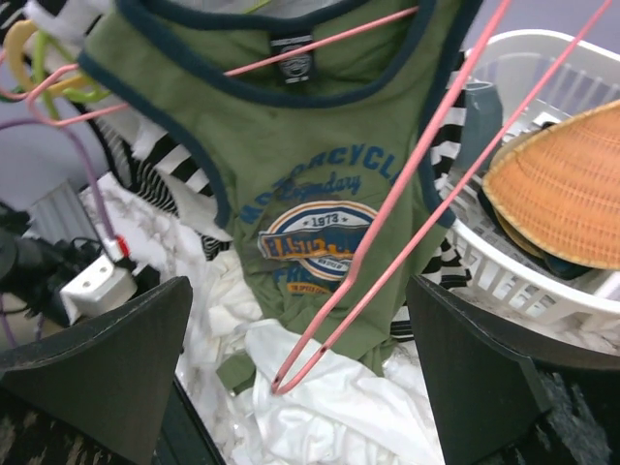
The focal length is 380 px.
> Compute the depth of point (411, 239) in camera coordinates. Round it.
0.43 m
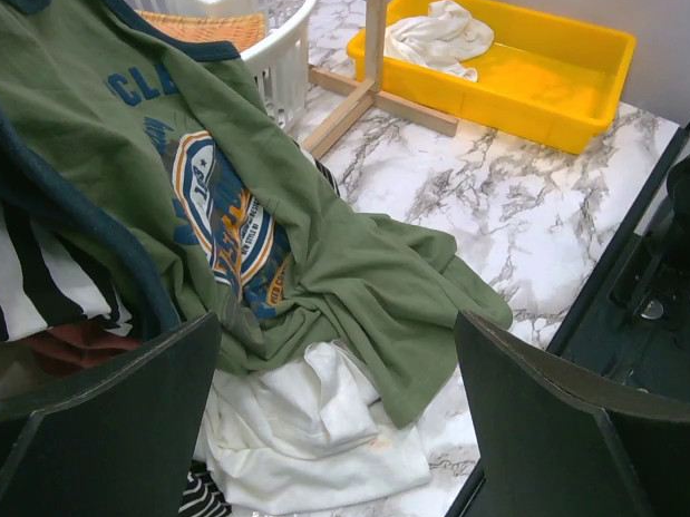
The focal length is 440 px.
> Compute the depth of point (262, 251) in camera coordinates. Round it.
0.41 m
